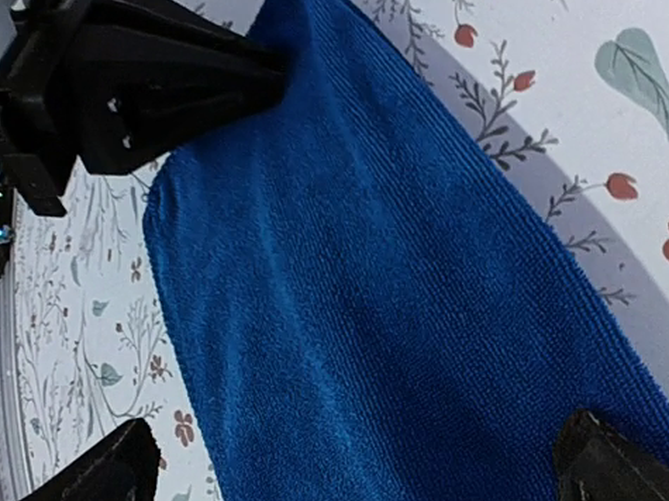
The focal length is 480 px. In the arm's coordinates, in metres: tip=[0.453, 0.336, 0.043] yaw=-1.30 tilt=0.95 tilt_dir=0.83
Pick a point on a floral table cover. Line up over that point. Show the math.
Floral table cover: at (600, 18)
Where the gripper would land: (424, 428)
Offset right in the image ≈ 0.064 m
Offset up in the image ≈ 0.104 m
Image right, in the arm's axes = (cos(yaw), sin(yaw)) = (cos(-1.30), sin(-1.30)) = (0.267, -0.964)
Image up, in the arm's axes = (-sin(yaw), cos(yaw)) = (0.964, 0.267)
Move = offset right × image right + offset up × image up = 0.064 × (0.267, -0.964) + 0.104 × (0.964, 0.267) = (0.117, -0.034) m
New position = tip + move = (0.453, 0.336) + (0.117, -0.034) = (0.570, 0.302) m
Length of the move = √(0.117² + (-0.034)²) = 0.122 m
Lined up before moving (within 0.02 m)? 0.122 ≥ 0.02, so no
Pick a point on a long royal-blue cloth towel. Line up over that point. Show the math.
Long royal-blue cloth towel: at (388, 332)
Where the gripper would land: (424, 428)
Offset right in the image ≈ -0.010 m
Offset up in the image ≈ 0.027 m
Image right, in the arm's axes = (cos(yaw), sin(yaw)) = (cos(-1.30), sin(-1.30)) = (0.267, -0.964)
Image up, in the arm's axes = (-sin(yaw), cos(yaw)) = (0.964, 0.267)
Move = offset right × image right + offset up × image up = -0.010 × (0.267, -0.964) + 0.027 × (0.964, 0.267) = (0.023, 0.017) m
New position = tip + move = (0.453, 0.336) + (0.023, 0.017) = (0.476, 0.353) m
Length of the move = √(0.023² + 0.017²) = 0.029 m
Lined up before moving (within 0.02 m)? 0.029 ≥ 0.02, so no
